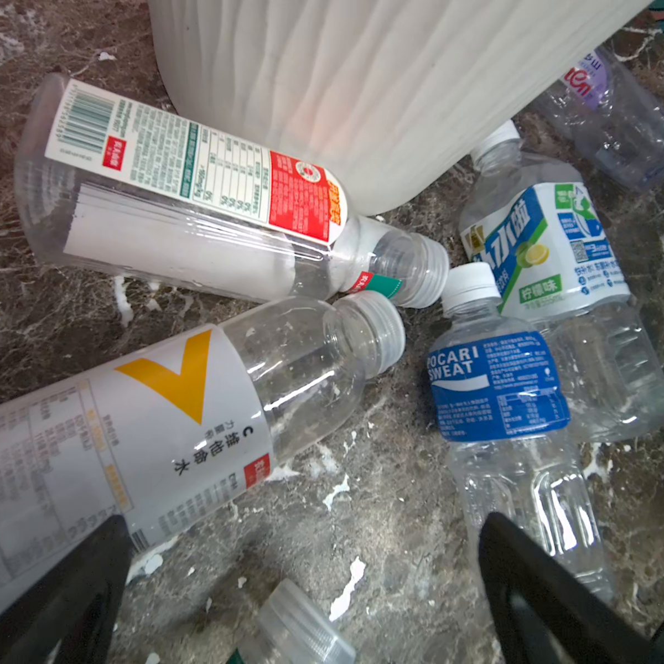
If this image were projected onto a thin translucent screen, which side of the white-labelled bottle seen at x=152, y=436 would the blue-labelled bottle seen at x=491, y=367 seem to be on, right or left, to someone standing behind the screen?
Answer:
left
Shove the white-labelled bottle seen at x=152, y=436 away from the blue-labelled bottle seen at x=491, y=367: does it go right or left in this picture?
Answer:
left
